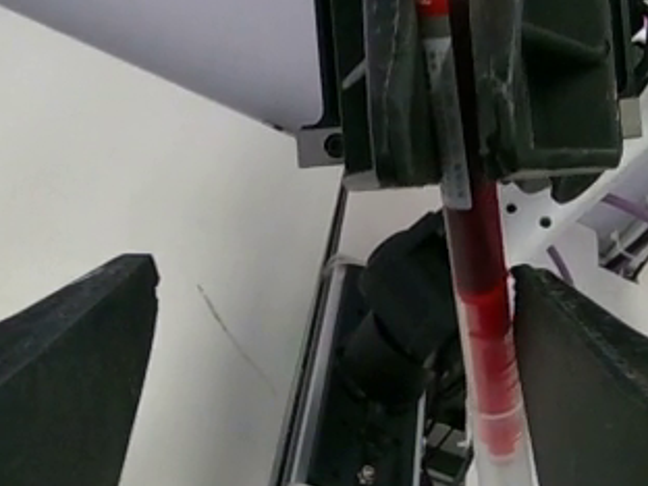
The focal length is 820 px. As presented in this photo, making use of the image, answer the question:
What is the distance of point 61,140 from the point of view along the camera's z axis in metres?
0.64

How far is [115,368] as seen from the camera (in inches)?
5.09

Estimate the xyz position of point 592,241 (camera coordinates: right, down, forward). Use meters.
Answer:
(0.277, -0.001, 0.829)

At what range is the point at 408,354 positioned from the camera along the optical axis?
20.43 inches

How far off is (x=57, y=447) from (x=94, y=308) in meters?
0.02

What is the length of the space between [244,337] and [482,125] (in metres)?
0.49

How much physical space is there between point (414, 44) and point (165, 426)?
43.7cm

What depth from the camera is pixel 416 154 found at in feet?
0.36

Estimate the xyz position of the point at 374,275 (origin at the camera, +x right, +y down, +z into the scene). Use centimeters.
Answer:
(3.2, 1.9, 50.6)

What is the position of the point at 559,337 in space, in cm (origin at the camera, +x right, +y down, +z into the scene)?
(3.2, 1.3, 11.0)

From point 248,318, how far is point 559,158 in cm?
45.9

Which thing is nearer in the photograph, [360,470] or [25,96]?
[360,470]

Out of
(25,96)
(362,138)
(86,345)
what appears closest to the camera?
(86,345)

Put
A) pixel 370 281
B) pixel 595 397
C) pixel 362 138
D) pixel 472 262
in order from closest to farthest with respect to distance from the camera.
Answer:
pixel 595 397
pixel 472 262
pixel 362 138
pixel 370 281

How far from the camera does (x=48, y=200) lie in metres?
0.59

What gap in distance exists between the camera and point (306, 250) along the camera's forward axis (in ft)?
2.19

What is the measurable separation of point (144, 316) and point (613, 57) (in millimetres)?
117

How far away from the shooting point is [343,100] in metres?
0.17

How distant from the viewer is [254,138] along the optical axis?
735mm

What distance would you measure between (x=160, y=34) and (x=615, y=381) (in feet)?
2.37

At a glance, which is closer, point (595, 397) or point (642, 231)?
point (595, 397)

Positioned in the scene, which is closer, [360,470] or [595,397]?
[595,397]

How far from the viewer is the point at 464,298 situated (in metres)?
0.14
